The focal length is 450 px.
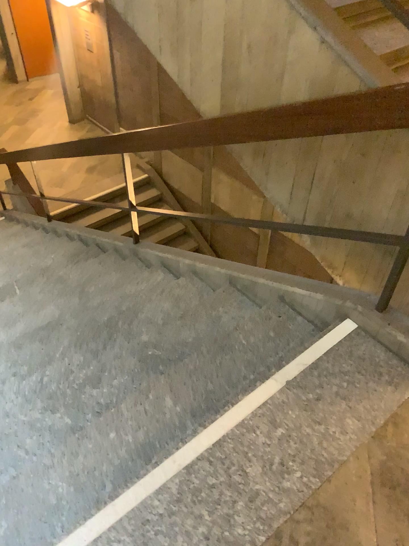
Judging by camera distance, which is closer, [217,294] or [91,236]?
[217,294]

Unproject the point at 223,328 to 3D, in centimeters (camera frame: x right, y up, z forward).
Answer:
(9, -28, 206)

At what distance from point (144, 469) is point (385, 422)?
0.78 metres

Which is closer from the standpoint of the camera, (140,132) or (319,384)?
(319,384)

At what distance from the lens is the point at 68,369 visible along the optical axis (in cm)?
210

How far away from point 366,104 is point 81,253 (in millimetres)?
2851

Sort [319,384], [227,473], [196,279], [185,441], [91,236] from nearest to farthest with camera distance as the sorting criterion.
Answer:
1. [227,473]
2. [185,441]
3. [319,384]
4. [196,279]
5. [91,236]

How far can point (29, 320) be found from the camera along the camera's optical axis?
2719 mm

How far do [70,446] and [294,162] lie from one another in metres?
1.40

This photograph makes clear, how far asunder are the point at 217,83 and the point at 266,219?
0.67 meters

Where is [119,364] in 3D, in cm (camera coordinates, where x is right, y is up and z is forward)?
(-38, -44, 202)

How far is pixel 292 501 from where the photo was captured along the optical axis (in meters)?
1.28

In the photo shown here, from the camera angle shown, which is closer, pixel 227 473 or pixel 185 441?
pixel 227 473

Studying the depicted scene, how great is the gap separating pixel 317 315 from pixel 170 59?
1.44 meters

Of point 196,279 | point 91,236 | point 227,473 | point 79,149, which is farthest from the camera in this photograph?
point 91,236

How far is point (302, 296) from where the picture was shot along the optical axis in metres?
1.96

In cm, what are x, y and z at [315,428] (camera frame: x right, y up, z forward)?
(36, -51, 144)

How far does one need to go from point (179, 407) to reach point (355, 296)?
0.81 meters

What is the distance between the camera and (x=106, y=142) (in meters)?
2.72

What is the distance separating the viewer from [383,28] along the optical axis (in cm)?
242

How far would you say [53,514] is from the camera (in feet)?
4.49

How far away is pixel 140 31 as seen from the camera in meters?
2.38

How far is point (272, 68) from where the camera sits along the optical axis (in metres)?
1.77
